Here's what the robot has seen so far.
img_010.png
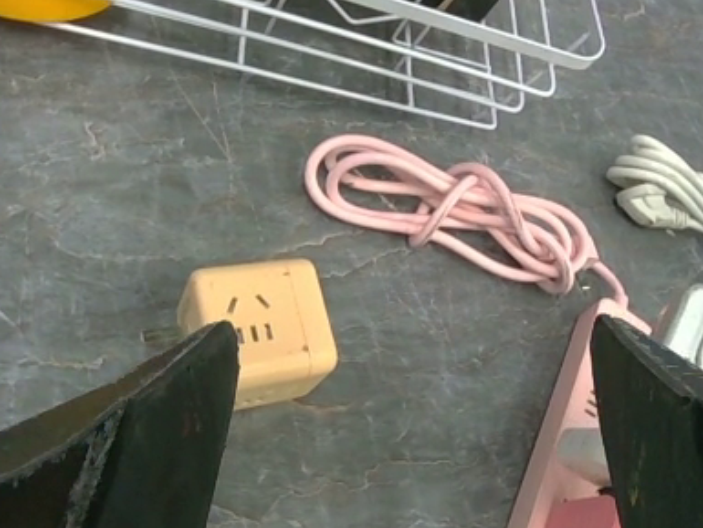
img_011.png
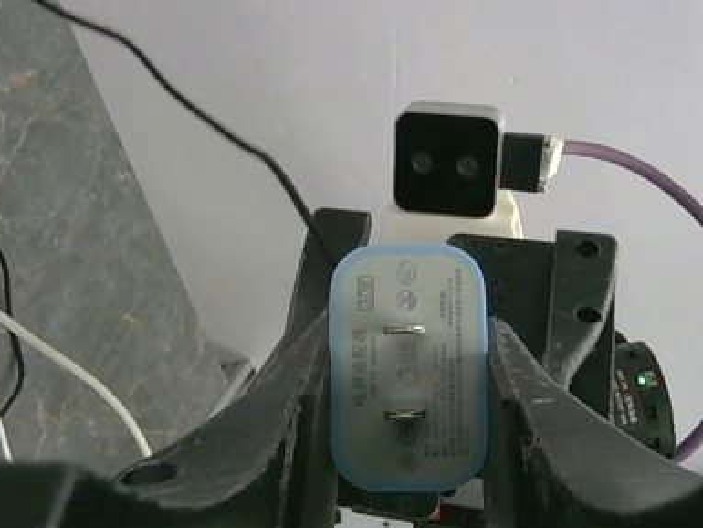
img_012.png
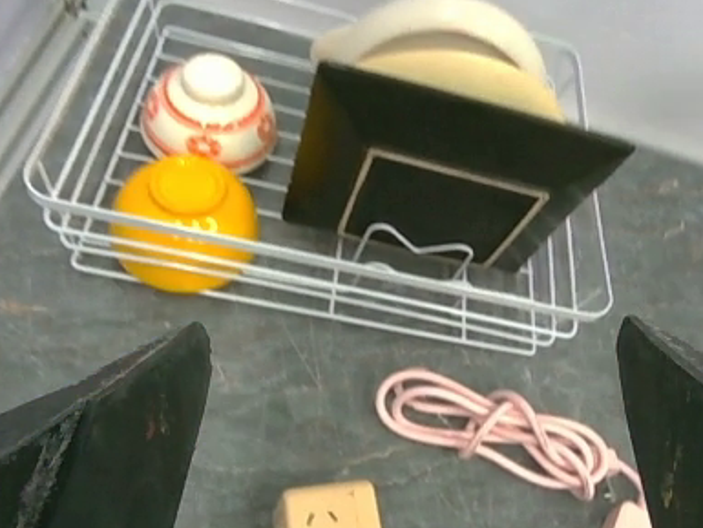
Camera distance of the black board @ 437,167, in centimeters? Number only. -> 45.1
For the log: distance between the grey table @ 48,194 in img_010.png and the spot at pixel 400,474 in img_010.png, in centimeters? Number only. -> 22.8
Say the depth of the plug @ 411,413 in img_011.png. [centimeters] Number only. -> 12.1
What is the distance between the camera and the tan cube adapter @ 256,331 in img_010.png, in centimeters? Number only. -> 31.7
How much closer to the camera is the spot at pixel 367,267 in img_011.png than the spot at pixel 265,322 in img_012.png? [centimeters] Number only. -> 43.6
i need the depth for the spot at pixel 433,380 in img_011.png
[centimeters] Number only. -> 12.3
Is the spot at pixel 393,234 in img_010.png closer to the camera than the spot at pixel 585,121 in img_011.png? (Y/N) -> Y.
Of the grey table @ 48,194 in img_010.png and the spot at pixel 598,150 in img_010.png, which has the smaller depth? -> grey table @ 48,194 in img_010.png
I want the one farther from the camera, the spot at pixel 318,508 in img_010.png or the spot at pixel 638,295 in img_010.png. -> spot at pixel 638,295 in img_010.png
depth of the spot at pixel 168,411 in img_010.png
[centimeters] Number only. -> 11.3
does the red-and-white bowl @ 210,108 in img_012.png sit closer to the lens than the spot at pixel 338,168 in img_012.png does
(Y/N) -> N.
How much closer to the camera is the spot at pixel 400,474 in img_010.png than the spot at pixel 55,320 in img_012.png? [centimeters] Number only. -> 15.7
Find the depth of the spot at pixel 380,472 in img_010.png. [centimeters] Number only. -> 36.9
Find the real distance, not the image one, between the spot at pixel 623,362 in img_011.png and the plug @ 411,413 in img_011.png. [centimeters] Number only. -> 21.1
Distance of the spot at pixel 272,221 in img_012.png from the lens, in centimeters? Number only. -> 60.4
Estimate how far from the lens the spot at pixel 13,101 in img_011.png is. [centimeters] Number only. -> 56.5
